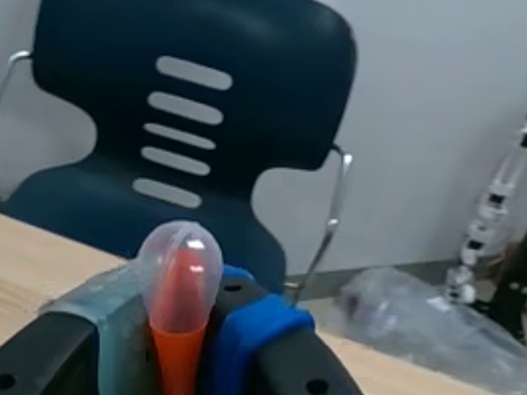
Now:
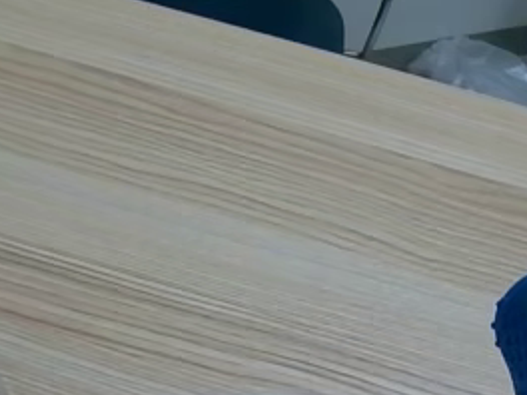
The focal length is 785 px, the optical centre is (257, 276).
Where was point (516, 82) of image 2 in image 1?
[434, 312]
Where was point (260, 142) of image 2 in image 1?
hidden
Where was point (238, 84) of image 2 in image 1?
hidden
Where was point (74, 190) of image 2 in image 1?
out of view
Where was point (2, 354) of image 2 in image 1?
out of view
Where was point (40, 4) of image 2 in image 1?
[66, 264]
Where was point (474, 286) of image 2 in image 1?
out of view
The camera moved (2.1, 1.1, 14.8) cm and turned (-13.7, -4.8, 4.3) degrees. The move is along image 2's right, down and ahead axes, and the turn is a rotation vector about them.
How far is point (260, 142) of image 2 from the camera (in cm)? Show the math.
Same point in image 1: hidden, so can't triangulate
Depth by eye ≈ 38.7 cm
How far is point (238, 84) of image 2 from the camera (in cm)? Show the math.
Same point in image 1: hidden, so can't triangulate
Depth by eye ≈ 41.5 cm
